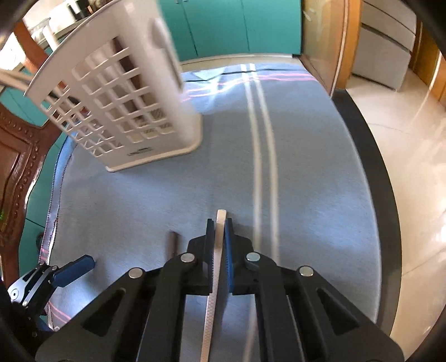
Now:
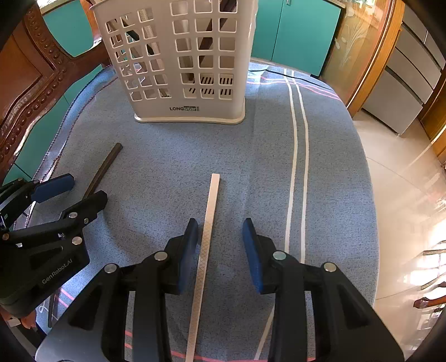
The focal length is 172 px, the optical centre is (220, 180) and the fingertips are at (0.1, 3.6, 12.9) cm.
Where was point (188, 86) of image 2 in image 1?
[130, 133]
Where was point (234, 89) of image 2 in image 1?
[170, 121]
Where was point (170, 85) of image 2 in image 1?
[116, 136]
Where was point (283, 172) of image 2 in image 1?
[246, 192]
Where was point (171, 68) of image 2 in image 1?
[107, 123]
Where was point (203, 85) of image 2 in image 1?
[141, 128]
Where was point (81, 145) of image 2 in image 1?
[71, 205]
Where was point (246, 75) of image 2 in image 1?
[181, 99]
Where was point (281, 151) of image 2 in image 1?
[241, 171]
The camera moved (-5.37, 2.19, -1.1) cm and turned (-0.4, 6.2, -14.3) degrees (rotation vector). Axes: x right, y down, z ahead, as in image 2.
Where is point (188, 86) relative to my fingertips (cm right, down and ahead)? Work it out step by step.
Same point in image 1: (130, 133)
Lens distortion: too large to triangulate
Depth ≈ 14.0 cm
Right of the camera ≈ -3.0 cm
Down from the camera ≈ -8.7 cm
From the fingertips = (right, down, depth) − fingertips = (-3.0, -8.7, 14.0) − (0.1, 3.6, 12.9) = (-3.1, -12.3, 1.1) cm
If I closed now, would that point be between the fingertips? no
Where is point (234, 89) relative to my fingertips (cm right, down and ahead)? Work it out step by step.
Same point in image 1: (170, 121)
Lens distortion: significant, but it mostly cancels in the depth
Corrected for the turn = (170, 121) rotated by (0.4, -6.2, 14.3) degrees = (166, 104)
Disparity in x = 166 − 234 = -68 px
Pixels from centre = 166 − 220 = -54 px
Depth = (focal length × move right − pixels from centre × move ahead) ÷ disparity = (172 × (-5.37) − (-54) × (-1.1)) ÷ (-68) = (-923.64 − 59.4) ÷ (-68) = -983.04 ÷ (-68) = 14.5 cm
Right of the camera ≈ 1.3 cm
Down from the camera ≈ -8.6 cm
From the fingertips = (right, down, depth) − fingertips = (1.3, -8.6, 14.5) − (0.1, 3.6, 12.9) = (1.2, -12.2, 1.6) cm
If I closed now, would that point be between the fingertips? no
